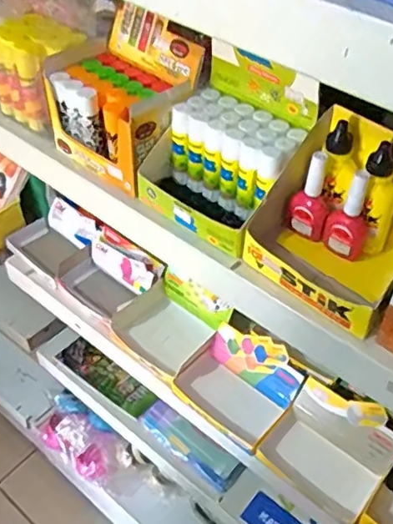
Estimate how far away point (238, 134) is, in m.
0.47
